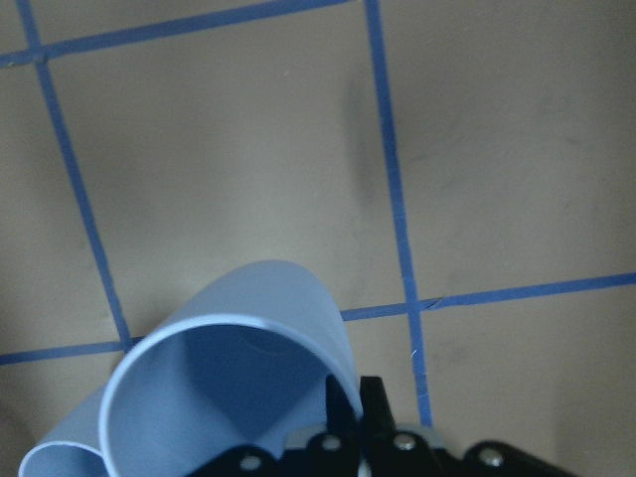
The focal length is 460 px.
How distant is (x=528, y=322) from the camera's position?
37.2cm

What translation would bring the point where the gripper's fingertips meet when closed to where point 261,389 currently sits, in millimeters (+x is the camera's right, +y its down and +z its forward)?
(-40, 12, 56)

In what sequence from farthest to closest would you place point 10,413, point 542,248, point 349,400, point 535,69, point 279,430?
point 10,413 → point 542,248 → point 535,69 → point 279,430 → point 349,400

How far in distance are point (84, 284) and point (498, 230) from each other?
0.337 metres

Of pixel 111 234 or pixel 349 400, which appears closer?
pixel 349 400

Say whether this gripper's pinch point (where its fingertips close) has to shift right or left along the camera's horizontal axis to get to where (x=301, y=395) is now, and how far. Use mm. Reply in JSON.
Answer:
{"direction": "left", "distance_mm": 21}

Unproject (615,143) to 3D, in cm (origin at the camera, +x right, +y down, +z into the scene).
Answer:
(21.0, -6.6, 33.0)

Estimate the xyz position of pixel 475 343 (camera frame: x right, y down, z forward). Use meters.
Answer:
(0.125, 0.089, 0.379)

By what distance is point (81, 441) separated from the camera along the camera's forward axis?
27.4cm

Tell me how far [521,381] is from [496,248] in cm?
12.1

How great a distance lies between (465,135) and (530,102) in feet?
0.161

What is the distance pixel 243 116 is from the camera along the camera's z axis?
337mm

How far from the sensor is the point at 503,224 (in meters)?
0.350

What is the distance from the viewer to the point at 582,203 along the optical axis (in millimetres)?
343

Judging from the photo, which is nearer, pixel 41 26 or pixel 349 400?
pixel 349 400

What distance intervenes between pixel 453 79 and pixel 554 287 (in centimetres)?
18.0

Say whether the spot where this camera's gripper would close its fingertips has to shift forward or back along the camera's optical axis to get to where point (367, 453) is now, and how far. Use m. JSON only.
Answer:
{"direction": "back", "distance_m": 0.044}

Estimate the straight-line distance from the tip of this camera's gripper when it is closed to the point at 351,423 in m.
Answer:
0.034

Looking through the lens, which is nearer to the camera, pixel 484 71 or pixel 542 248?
pixel 484 71

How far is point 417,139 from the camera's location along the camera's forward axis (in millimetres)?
336

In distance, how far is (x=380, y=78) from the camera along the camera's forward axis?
0.325 meters

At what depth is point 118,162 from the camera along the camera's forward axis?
35.2 cm

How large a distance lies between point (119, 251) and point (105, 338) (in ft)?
0.268

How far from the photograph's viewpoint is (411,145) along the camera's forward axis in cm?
33.7

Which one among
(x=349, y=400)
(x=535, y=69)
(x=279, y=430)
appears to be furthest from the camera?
(x=535, y=69)

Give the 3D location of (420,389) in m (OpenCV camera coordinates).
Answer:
(0.083, 0.132, 0.394)

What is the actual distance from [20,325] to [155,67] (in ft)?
0.829
